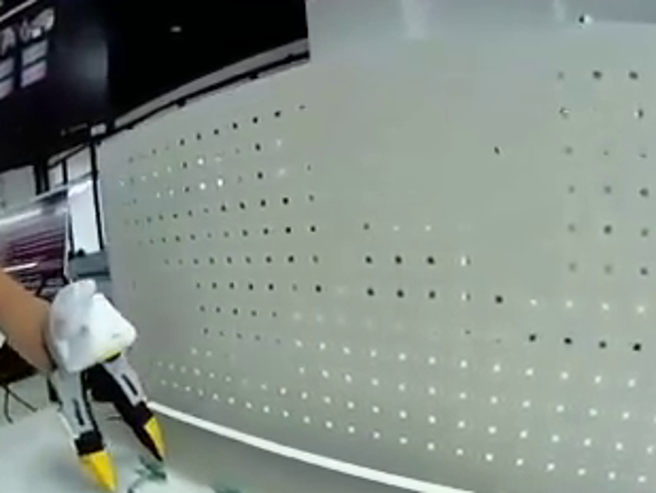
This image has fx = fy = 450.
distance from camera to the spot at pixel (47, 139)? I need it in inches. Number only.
26.8
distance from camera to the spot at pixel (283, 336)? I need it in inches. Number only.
16.2
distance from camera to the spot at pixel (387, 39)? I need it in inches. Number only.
107.3
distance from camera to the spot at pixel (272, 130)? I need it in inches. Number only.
15.3
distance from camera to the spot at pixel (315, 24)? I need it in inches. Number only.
117.0
